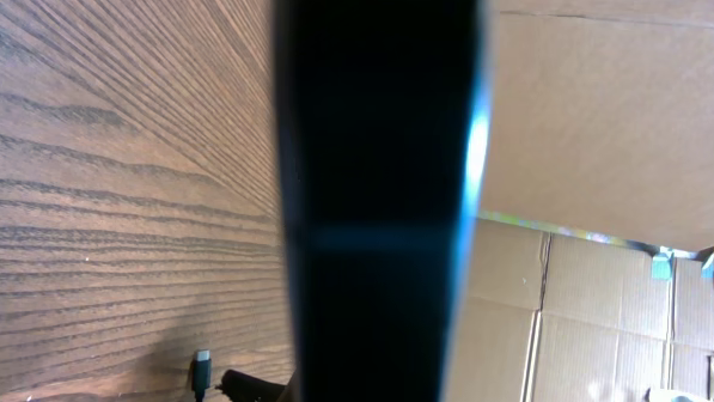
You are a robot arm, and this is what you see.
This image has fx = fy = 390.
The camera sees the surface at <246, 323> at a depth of 347mm.
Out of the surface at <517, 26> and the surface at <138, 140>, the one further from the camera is the surface at <517, 26>.
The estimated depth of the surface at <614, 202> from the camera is 777mm.
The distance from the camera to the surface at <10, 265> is 145mm.
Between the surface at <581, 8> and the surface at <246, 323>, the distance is 439mm.
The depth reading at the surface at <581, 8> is 377mm.
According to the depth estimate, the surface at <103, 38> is 165mm from the camera.
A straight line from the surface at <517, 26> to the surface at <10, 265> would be 457mm long.
